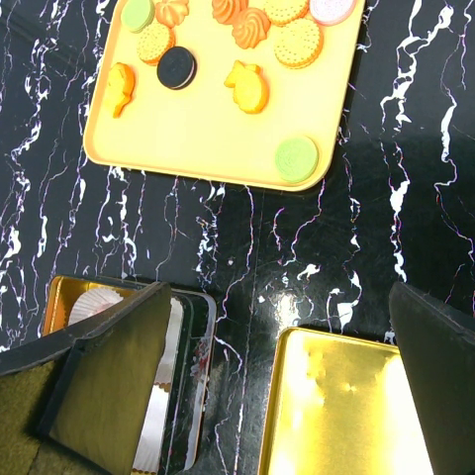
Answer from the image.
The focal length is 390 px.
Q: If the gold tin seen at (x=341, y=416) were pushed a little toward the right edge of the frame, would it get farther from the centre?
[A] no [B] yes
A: B
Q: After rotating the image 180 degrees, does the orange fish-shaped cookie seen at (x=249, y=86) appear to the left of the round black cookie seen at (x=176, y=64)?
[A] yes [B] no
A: A
